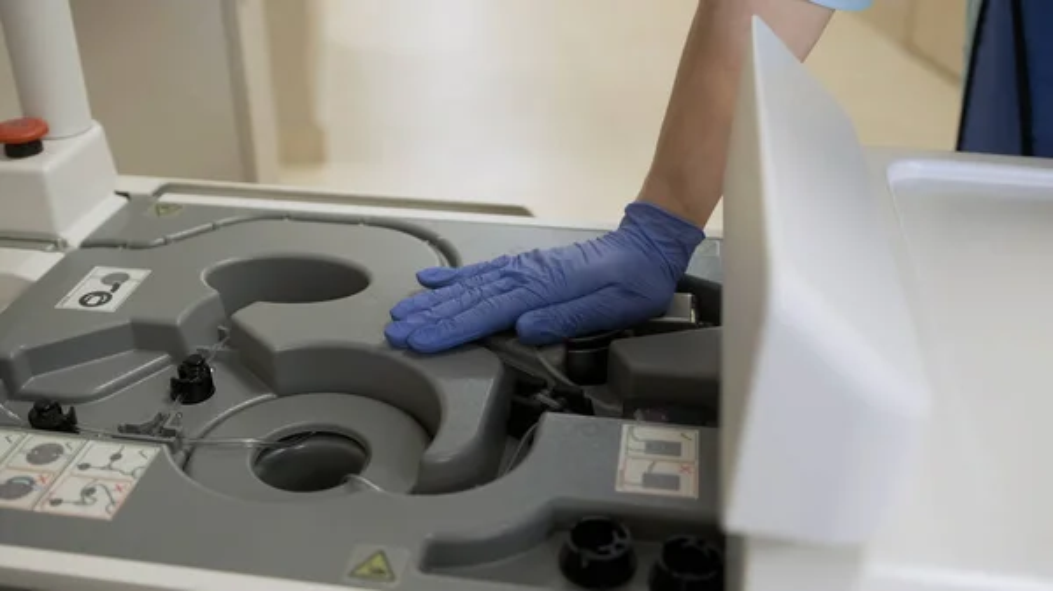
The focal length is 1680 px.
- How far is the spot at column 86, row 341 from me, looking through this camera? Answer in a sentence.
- The scene depth at the spot at column 86, row 341 is 1.062 meters.
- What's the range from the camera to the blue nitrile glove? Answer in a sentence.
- The depth of the blue nitrile glove is 1.110 meters.
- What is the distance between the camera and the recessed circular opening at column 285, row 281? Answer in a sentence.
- From the viewpoint of this photo, the recessed circular opening at column 285, row 281 is 1.187 meters away.
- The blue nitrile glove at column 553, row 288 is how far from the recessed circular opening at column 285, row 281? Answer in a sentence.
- The recessed circular opening at column 285, row 281 and the blue nitrile glove at column 553, row 288 sit about 0.204 meters from each other.
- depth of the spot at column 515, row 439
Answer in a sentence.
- The spot at column 515, row 439 lies at roughly 1.036 meters from the camera.
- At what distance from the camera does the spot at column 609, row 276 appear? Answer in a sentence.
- In camera coordinates, the spot at column 609, row 276 has a depth of 1.125 meters.
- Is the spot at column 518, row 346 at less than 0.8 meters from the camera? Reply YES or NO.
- NO
